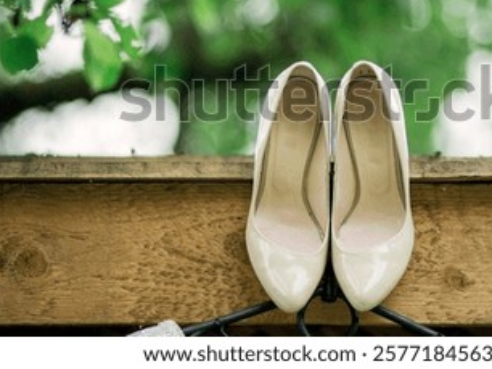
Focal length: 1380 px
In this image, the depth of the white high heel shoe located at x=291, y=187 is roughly 5 ft.
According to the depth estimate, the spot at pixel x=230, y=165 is 5 ft from the camera.
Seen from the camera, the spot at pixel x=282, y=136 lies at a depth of 5 ft.
